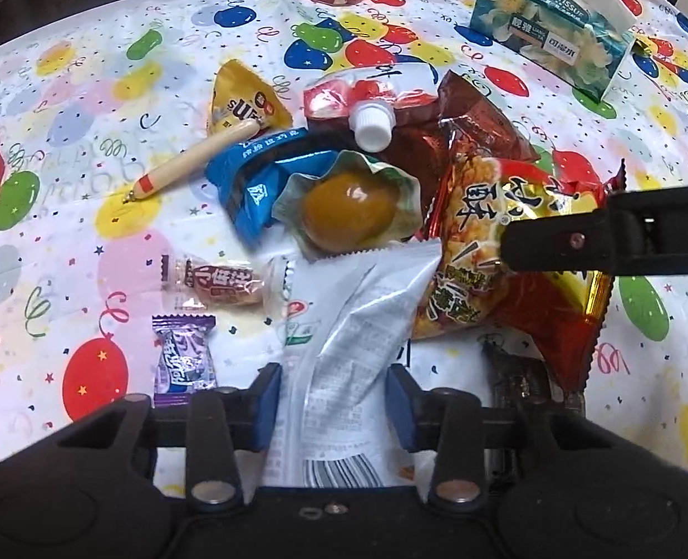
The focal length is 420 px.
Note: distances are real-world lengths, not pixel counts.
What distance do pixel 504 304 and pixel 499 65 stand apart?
27.1 cm

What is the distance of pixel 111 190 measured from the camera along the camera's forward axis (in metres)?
0.21

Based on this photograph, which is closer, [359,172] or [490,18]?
[359,172]

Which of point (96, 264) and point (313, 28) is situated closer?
point (96, 264)

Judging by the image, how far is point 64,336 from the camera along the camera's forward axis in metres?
0.17

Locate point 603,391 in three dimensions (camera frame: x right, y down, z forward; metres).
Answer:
(0.132, 0.057, 0.177)

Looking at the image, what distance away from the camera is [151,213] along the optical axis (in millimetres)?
208

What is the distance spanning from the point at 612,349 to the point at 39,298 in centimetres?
30.8

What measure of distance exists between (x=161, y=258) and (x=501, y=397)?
173 millimetres

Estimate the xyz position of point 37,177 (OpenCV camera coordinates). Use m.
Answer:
(-0.205, -0.068, 0.216)

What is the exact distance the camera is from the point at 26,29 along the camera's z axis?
69.46 inches

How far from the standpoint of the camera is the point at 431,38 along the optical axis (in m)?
0.34

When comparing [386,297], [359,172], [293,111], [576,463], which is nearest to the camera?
[576,463]

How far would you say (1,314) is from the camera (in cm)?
16.8

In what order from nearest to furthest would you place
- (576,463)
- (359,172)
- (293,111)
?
(576,463) < (359,172) < (293,111)

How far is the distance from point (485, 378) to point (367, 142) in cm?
11.7

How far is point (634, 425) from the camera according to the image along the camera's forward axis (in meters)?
0.17

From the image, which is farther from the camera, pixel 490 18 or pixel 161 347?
pixel 490 18

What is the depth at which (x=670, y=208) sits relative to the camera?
0.234 ft

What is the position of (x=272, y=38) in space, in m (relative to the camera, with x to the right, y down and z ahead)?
(-0.061, -0.208, 0.313)

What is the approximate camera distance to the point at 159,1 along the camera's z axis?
1.175ft

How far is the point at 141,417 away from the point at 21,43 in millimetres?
520

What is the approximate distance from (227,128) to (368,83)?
84mm
